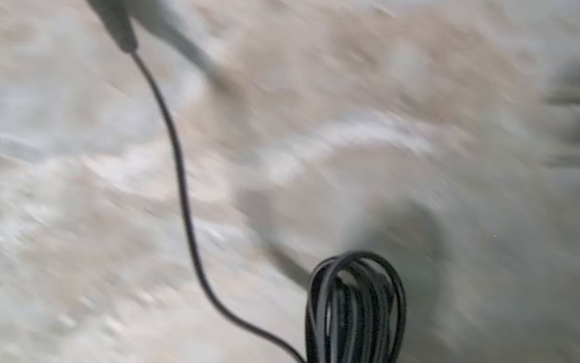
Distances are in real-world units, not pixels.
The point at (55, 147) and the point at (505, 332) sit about 12.2 cm from each other.
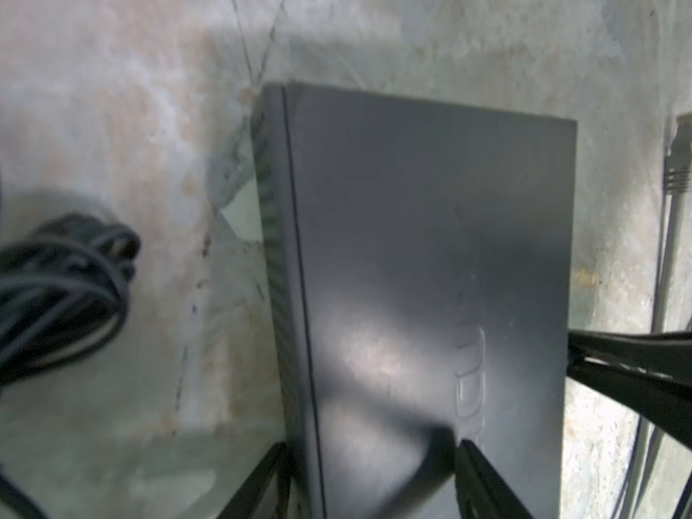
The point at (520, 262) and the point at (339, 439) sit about 7.3 cm from each other.
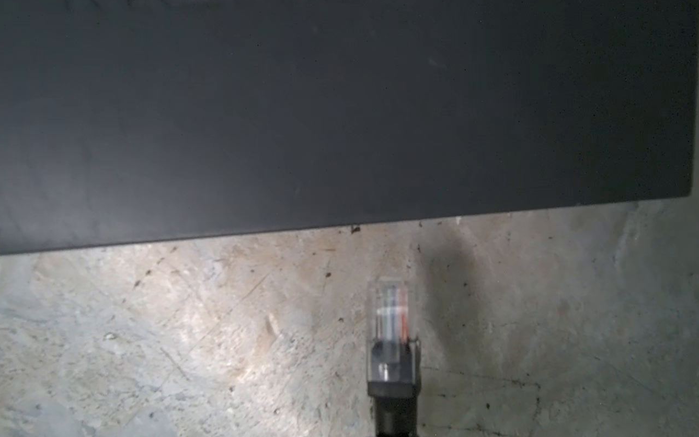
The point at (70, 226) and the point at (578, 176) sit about 11.3 cm from each other.
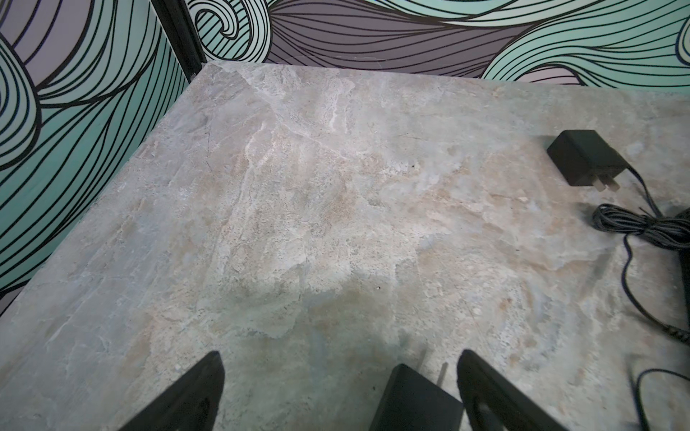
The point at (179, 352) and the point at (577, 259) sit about 29.9 cm from each other.
